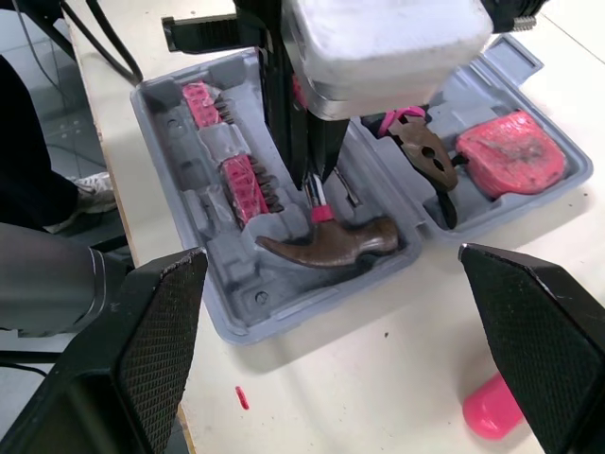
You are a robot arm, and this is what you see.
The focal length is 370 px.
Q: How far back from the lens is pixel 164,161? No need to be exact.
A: 235 mm
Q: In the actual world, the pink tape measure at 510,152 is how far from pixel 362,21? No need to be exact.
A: 188 mm
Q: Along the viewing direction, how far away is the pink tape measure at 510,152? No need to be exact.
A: 229 mm
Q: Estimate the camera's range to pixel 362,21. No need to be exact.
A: 80 mm
